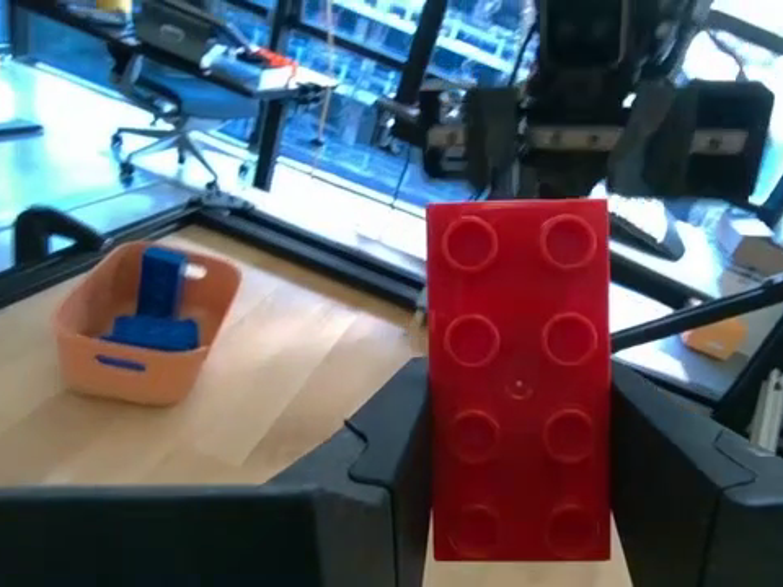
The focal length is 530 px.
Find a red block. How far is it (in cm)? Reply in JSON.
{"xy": [521, 375], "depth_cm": 9.2}
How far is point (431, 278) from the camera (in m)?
0.093
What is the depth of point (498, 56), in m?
3.060
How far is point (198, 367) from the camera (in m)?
0.400
